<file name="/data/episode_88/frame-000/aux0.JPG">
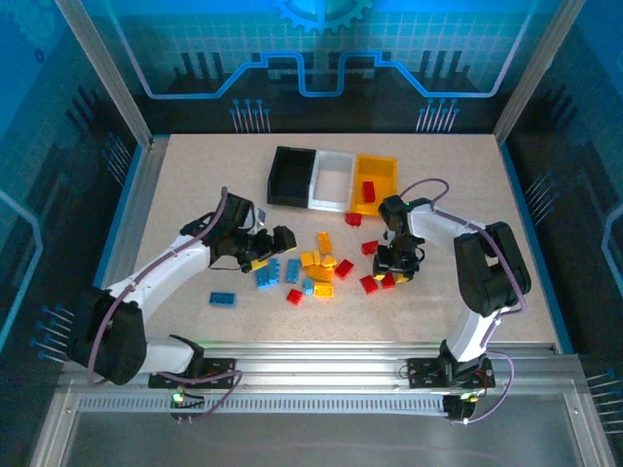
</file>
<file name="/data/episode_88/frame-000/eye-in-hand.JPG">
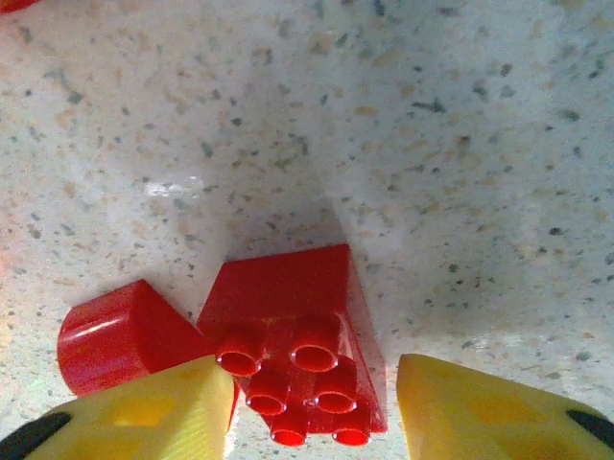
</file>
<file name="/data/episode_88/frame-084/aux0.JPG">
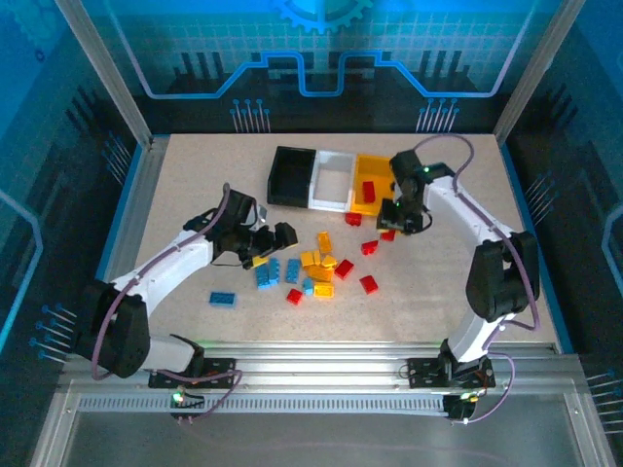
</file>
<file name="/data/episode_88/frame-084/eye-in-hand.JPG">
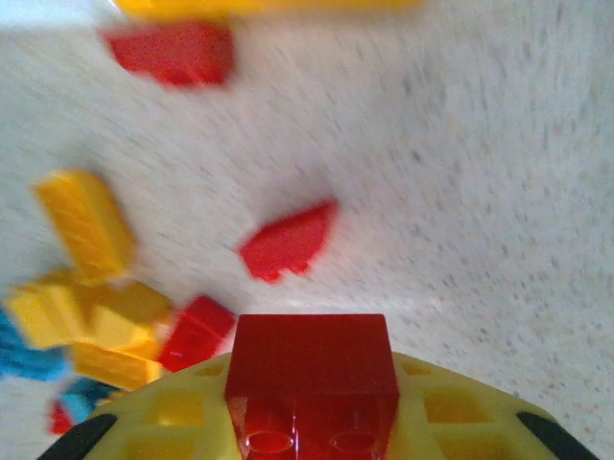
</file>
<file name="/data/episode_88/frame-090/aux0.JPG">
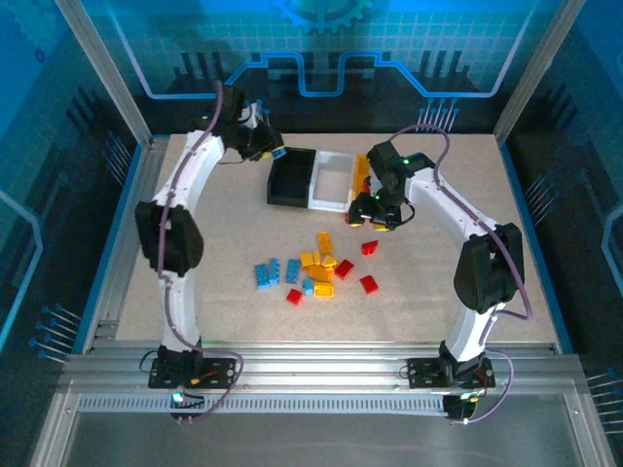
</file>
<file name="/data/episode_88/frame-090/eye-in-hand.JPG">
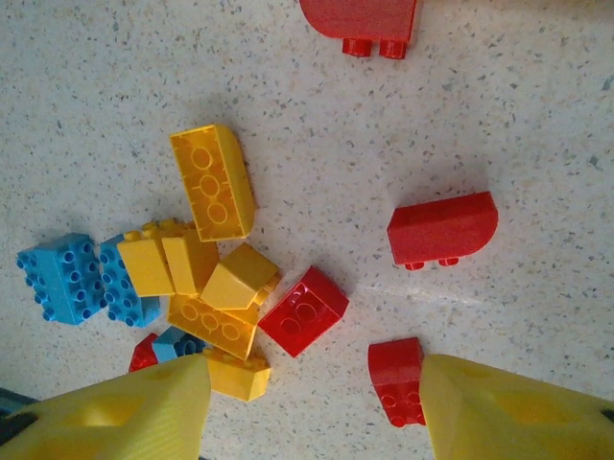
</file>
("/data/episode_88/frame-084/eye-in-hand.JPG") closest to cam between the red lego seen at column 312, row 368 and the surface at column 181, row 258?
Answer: The red lego seen at column 312, row 368
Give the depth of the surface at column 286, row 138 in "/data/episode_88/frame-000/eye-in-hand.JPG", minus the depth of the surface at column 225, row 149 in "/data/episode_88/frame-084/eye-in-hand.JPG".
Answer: -12.7 cm
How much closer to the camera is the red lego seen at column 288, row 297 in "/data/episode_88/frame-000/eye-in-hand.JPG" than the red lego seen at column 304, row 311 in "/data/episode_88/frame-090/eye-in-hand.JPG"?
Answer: 14.5 cm
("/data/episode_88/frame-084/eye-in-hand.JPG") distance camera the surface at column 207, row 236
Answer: 21.8 cm
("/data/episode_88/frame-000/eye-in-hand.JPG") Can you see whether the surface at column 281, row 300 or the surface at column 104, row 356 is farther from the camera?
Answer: The surface at column 104, row 356
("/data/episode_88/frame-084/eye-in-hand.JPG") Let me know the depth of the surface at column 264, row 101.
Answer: 18.4 cm
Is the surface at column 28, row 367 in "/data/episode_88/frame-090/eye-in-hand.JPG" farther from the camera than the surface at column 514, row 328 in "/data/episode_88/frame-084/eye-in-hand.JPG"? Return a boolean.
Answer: True
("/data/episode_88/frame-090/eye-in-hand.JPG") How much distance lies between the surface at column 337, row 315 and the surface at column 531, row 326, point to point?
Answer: 10.5 cm
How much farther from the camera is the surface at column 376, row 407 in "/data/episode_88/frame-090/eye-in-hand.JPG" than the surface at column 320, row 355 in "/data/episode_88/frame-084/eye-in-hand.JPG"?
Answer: 18.3 cm
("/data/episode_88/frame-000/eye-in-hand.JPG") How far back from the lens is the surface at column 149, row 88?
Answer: 6.8 cm
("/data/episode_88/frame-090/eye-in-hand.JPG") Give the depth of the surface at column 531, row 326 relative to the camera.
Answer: 20.1 cm
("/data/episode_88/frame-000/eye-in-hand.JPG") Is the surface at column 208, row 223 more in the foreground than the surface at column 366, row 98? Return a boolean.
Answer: False
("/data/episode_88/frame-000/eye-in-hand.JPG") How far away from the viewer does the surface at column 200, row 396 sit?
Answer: 7.0 cm
